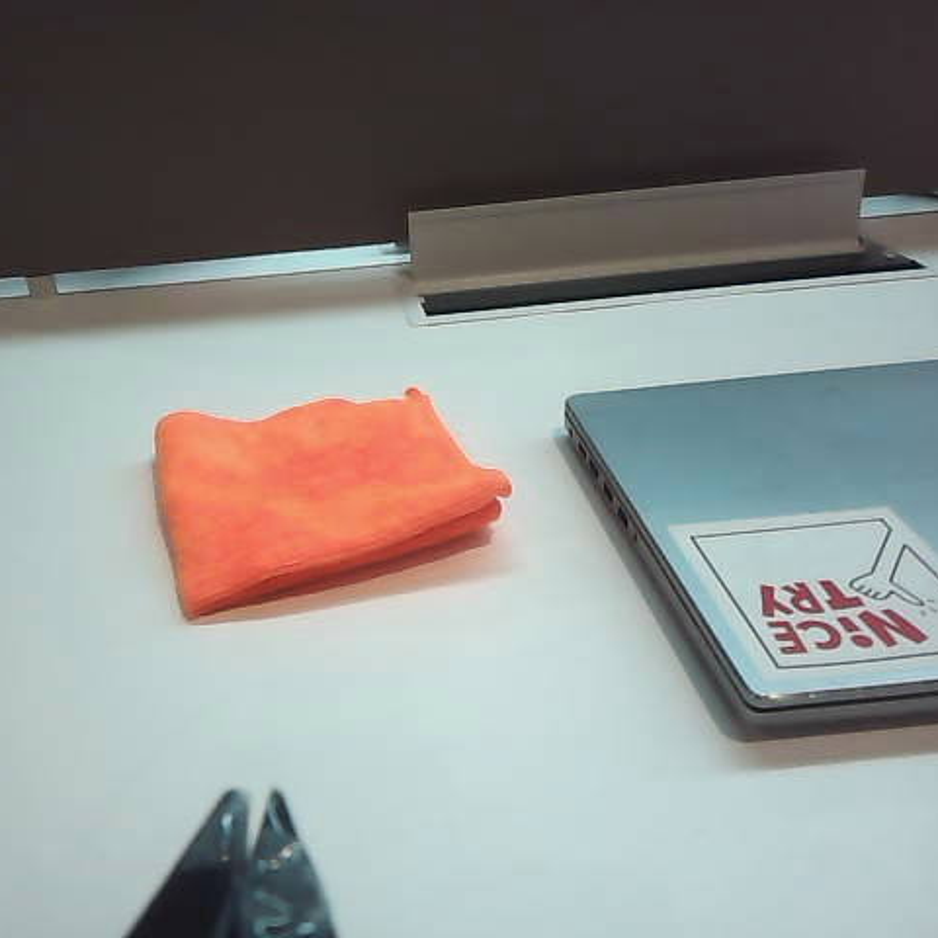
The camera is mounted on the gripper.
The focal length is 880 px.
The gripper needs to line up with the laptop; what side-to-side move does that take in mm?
195 mm to the right.
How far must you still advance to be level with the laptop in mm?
About 264 mm.
